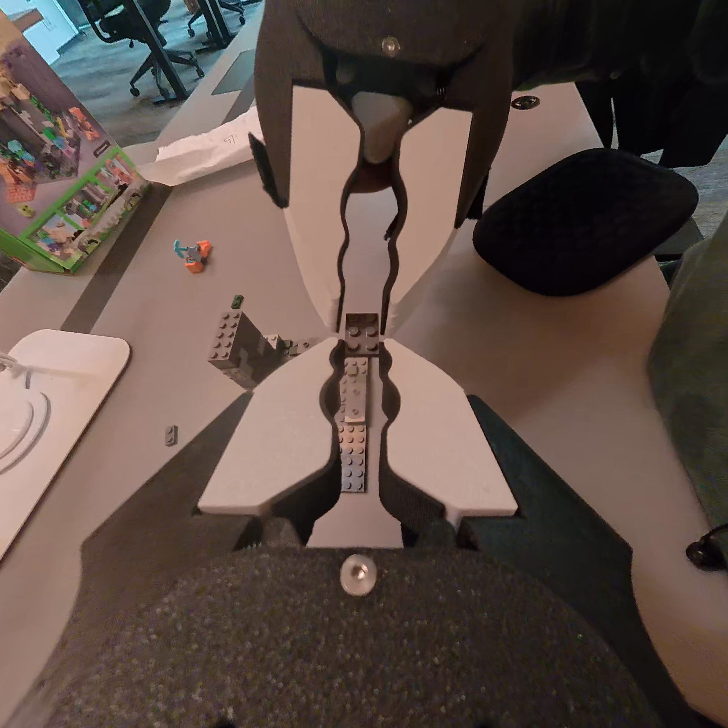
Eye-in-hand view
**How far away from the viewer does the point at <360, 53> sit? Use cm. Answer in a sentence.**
Looking through the camera, the point at <360, 53> is about 11 cm away.

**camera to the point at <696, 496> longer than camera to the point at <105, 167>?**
no

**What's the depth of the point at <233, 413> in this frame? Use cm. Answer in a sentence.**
Judging by eye, the point at <233, 413> is 9 cm from the camera.

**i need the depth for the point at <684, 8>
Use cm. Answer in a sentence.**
The point at <684, 8> has a depth from the camera of 19 cm.

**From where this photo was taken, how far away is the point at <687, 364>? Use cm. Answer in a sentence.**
The photo places the point at <687, 364> at a depth of 19 cm.

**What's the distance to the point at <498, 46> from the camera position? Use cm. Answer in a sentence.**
In this image, the depth of the point at <498, 46> is roughly 11 cm.

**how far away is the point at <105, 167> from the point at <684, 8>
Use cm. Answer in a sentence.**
Taking depth into account, the point at <684, 8> and the point at <105, 167> are 60 cm apart.

